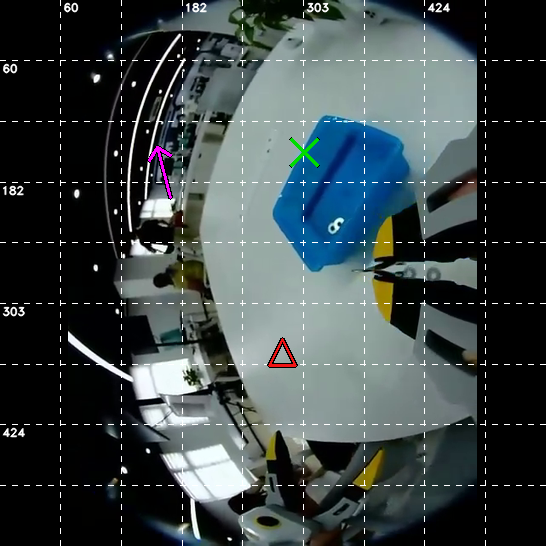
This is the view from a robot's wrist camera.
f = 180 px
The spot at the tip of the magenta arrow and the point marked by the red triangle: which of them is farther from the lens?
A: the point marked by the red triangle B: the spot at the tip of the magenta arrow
B
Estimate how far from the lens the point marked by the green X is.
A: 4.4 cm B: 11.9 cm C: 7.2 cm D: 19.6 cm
D
